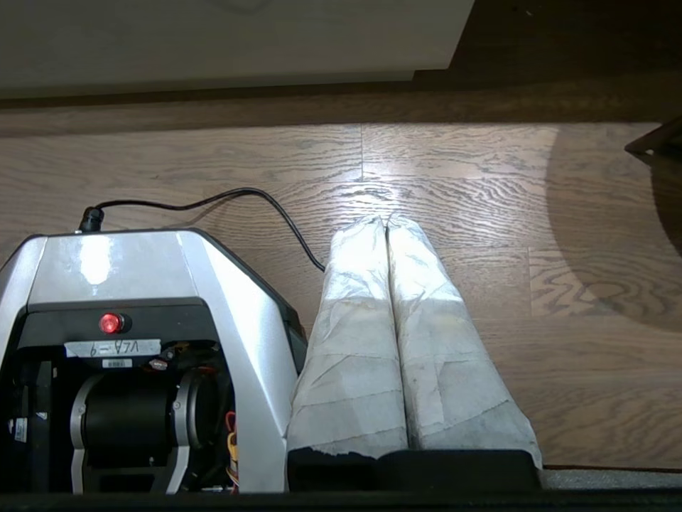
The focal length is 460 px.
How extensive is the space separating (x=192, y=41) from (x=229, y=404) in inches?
21.18

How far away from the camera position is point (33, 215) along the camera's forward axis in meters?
0.89

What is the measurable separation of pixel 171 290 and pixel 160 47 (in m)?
0.38

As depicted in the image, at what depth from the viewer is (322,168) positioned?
86.6 cm

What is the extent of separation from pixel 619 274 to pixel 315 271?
0.55 m

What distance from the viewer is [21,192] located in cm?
88.9

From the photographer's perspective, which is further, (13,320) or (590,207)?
(590,207)

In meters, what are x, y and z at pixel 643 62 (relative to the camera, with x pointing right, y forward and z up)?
(0.567, 0.853, 0.362)

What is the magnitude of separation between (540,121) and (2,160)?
3.406ft

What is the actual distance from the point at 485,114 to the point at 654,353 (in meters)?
0.53

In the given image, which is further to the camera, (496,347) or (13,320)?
(496,347)

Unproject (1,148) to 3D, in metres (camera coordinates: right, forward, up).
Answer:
(-0.667, 0.898, 0.210)

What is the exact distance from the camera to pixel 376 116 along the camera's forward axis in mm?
869

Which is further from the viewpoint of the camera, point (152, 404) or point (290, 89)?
point (290, 89)

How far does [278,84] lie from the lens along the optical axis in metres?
0.85

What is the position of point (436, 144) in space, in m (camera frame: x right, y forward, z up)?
(0.178, 0.860, 0.209)

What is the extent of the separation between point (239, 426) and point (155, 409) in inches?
5.41

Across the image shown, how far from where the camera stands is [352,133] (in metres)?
0.87

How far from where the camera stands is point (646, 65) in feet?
2.80

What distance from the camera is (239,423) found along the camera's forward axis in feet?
1.91

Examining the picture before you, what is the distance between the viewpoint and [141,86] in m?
0.84
